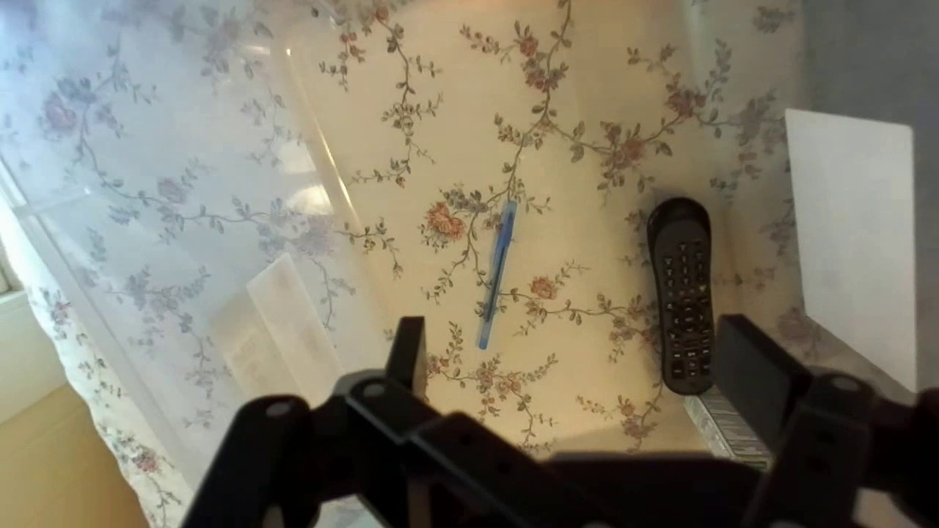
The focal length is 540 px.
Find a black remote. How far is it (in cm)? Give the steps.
Pixel: (679, 222)
Opposite edges: (658, 297), (710, 295)
Size in pixels = √((710 - 658)² + (297 - 295)²) = 52 px
Physical size ≈ 4.6 cm
Distance = focal length × physical size / size in pixels = 540 × 4.6 / 52 = 47.8 cm
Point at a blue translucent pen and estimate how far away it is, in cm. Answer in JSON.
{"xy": [503, 240], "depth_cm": 49.0}
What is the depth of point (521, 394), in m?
0.55
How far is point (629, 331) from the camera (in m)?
0.52
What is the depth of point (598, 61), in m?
0.43
